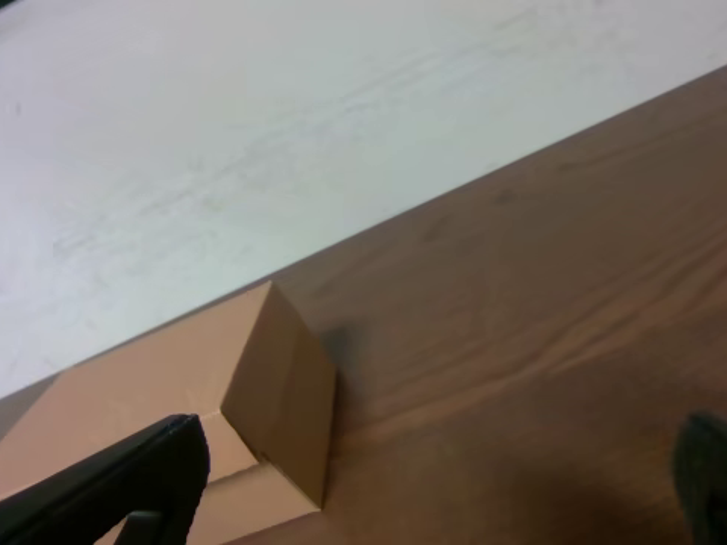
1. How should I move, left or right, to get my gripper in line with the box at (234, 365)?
Left.
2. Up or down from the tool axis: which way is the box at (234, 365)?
Down.
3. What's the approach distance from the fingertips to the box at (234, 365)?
16.4 centimeters.
